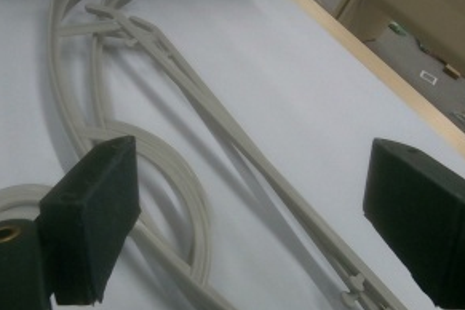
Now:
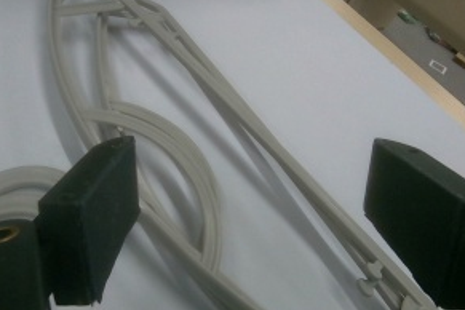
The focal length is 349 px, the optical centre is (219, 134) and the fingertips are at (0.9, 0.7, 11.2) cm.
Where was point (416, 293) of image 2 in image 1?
[396, 305]
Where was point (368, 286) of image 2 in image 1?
[350, 299]
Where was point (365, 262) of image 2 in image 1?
[348, 275]
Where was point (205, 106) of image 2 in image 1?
[196, 123]
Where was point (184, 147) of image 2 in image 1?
[176, 164]
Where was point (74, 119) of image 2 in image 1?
[71, 137]
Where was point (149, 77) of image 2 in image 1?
[143, 96]
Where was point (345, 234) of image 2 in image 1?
[330, 248]
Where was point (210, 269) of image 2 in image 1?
[199, 283]
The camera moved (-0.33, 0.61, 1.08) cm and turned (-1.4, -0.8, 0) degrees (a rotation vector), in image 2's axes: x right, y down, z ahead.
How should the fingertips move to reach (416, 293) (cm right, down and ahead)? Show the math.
Match in image 1: (396, 305)
Lens distortion: small
Corrected for the turn = (396, 305) rotated by (1.4, 0.8, 0) degrees = (400, 296)
Parallax in x = 400 - 416 = -16 px
Pixels from centre = 400 - 219 = 181 px
Depth = (focal length * move right - pixels from centre * move ahead) / parallax = (349 * (-0.33) - 181 * 1.08) / (-16) = (-115.17 - 195.48) / (-16) = -310.65 / (-16) = 19.4 cm
Right of the camera = (x - centre x) * depth / focal length = (416 - 219) * 19.4 / 349 = 11.0 cm
Down from the camera = (y - centre y) * depth / focal length = (293 - 134) * 19.4 / 349 = 8.8 cm
Offset = (right, down, depth) - fingertips = (11.0, 8.8, 19.4) - (0.9, 0.7, 11.2) = (10.1, 8.1, 8.2) cm
Would the fingertips close on that exact spot? no
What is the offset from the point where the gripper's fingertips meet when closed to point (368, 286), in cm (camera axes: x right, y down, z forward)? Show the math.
Match in image 1: (350, 299)
Lens distortion: small
Corrected for the turn = (350, 299) rotated by (1.4, 0.8, 0) degrees = (354, 290)
Parallax in x = 354 - 368 = -14 px
Pixels from centre = 354 - 219 = 135 px
Depth = (focal length * move right - pixels from centre * move ahead) / parallax = (349 * (-0.33) - 135 * 1.08) / (-14) = (-115.17 - 145.8) / (-14) = -260.97 / (-14) = 18.6 cm
Right of the camera = (x - centre x) * depth / focal length = (368 - 219) * 18.6 / 349 = 7.9 cm
Down from the camera = (y - centre y) * depth / focal length = (286 - 134) * 18.6 / 349 = 8.1 cm
Offset = (right, down, depth) - fingertips = (7.9, 8.1, 18.6) - (0.9, 0.7, 11.2) = (7.0, 7.4, 7.4) cm
Would the fingertips close on that exact spot? no
